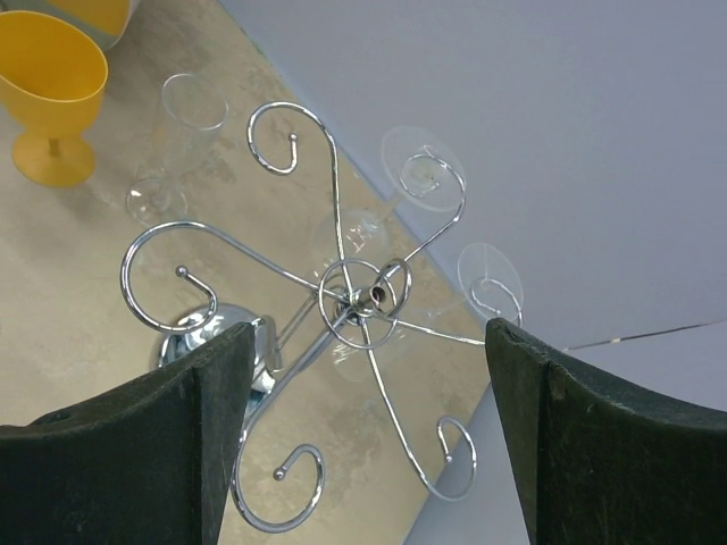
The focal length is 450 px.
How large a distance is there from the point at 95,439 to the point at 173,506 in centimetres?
3.3

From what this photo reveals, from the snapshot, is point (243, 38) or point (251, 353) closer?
point (251, 353)

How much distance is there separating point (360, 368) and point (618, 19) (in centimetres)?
50.4

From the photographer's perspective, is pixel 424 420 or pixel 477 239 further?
pixel 477 239

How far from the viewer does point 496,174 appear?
621 millimetres

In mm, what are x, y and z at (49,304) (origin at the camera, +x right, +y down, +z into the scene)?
(-329, 27, 451)

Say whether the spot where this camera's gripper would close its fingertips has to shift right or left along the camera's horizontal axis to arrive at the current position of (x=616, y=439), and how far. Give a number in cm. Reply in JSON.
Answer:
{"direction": "right", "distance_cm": 4.0}

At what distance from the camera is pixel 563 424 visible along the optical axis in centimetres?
9.0

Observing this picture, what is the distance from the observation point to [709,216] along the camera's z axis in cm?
50.6

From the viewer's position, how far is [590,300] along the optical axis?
66.5 cm

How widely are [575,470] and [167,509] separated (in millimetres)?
79

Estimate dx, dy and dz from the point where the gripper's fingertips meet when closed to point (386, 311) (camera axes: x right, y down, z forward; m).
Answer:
(0.011, 0.004, 0.120)

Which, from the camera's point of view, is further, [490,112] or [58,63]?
[490,112]

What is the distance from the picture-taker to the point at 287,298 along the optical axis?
1.964ft

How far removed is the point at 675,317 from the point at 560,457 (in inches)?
25.17

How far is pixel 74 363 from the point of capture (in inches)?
17.64

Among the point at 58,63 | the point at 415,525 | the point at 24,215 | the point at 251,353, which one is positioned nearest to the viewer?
the point at 251,353

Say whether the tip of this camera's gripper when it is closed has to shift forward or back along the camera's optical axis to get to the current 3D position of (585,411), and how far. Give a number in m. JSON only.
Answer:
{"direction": "back", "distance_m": 0.069}

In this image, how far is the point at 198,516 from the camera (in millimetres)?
100

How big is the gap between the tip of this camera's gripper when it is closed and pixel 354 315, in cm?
12.0

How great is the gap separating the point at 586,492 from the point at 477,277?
241mm

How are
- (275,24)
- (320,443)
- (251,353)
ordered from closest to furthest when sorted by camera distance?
(251,353) → (320,443) → (275,24)

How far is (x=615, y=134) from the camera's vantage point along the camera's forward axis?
509 millimetres

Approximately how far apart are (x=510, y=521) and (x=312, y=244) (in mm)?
443

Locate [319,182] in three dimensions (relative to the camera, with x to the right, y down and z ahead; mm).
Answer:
(-78, -147, 681)

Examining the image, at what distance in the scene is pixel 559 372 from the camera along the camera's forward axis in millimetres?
95

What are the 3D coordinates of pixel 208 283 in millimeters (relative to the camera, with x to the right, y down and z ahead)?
(-199, 6, 545)
